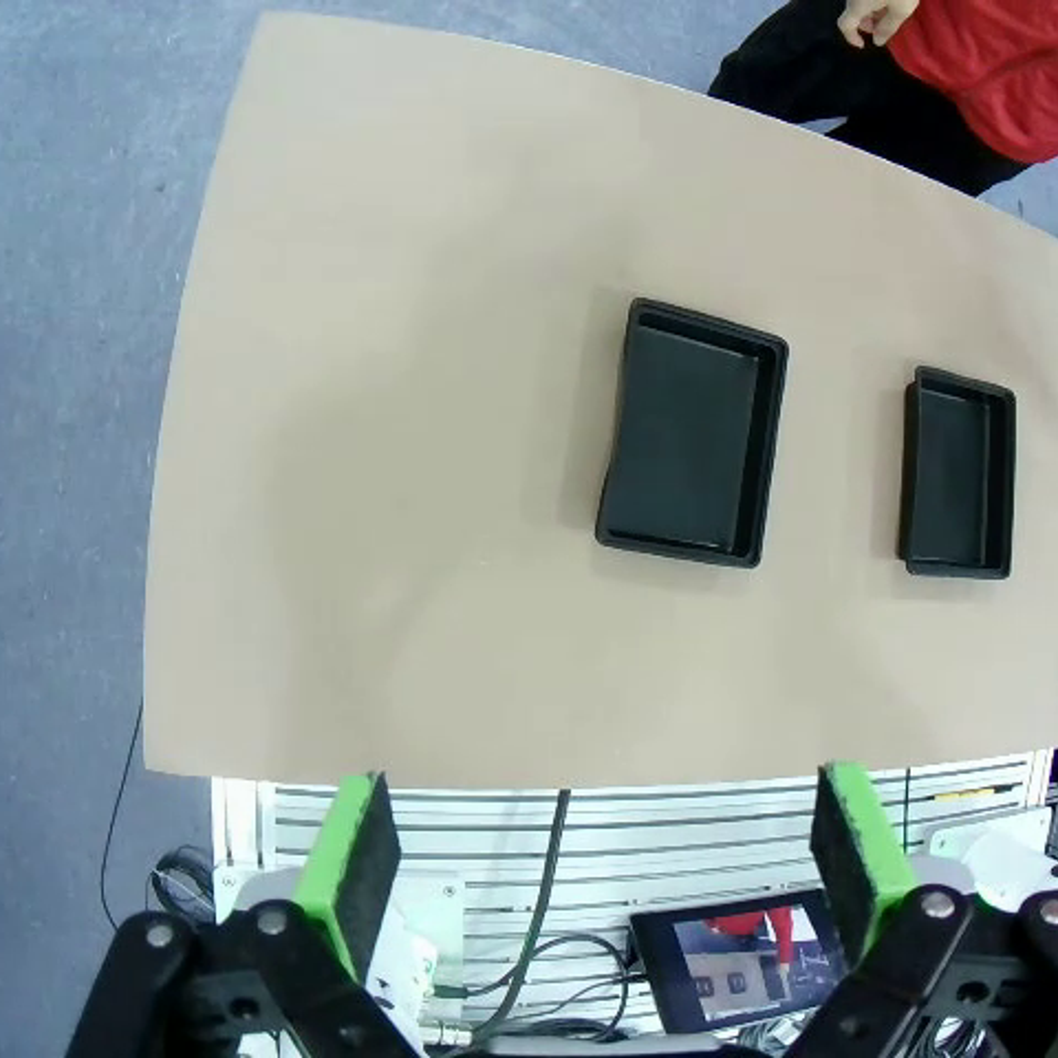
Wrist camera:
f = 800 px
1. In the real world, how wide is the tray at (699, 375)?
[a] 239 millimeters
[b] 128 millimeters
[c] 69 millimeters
b
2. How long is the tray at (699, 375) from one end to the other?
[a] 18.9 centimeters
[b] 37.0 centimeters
a
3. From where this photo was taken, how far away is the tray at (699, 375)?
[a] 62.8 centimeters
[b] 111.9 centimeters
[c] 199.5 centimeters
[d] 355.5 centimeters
a
